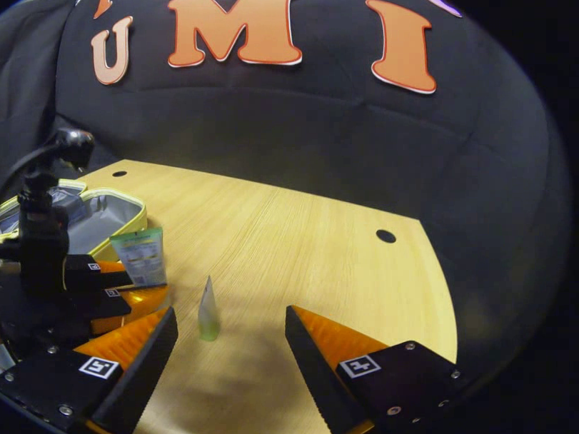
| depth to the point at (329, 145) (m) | 0.523 |
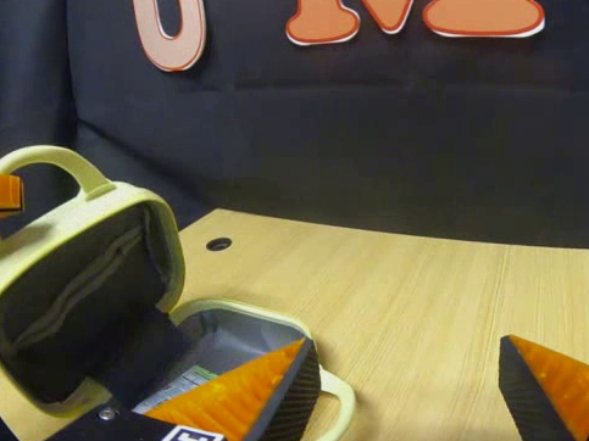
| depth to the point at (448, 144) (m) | 0.491 |
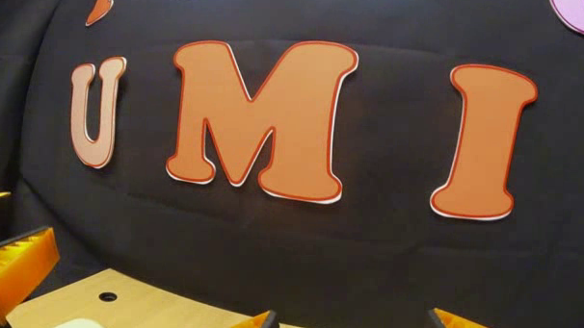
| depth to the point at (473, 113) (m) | 0.417 |
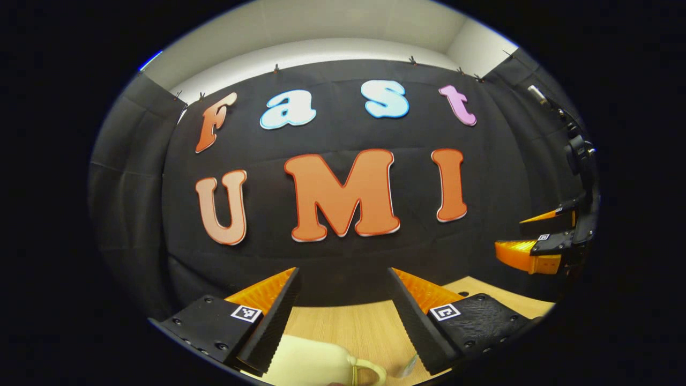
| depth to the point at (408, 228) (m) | 0.538 |
